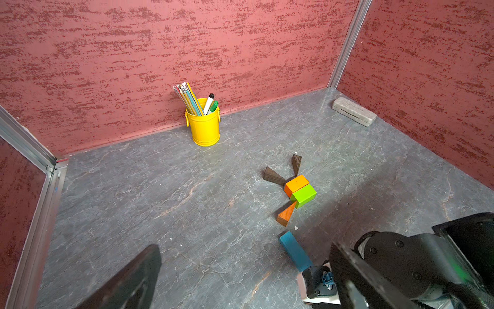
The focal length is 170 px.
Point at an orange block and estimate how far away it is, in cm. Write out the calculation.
Location: (299, 181)
Endpoints: (285, 192), (305, 178)
Size in the image = √((305 − 285)² + (192 − 178)²) = 24 px
Actual size ≈ 6.7 cm
Depth = focal length × actual size ÷ size in the image = 170 × 6.7 ÷ 24 = 47.5 cm
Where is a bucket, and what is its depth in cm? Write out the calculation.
Location: (204, 125)
Endpoints: (190, 128), (218, 126)
Size in the image = √((218 − 190)² + (128 − 126)²) = 28 px
Actual size ≈ 8.7 cm
Depth = focal length × actual size ÷ size in the image = 170 × 8.7 ÷ 28 = 52.8 cm
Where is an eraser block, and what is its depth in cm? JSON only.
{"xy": [347, 107], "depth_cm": 71.4}
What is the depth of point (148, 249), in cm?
8.8
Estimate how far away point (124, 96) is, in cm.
52.6
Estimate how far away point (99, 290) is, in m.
0.065
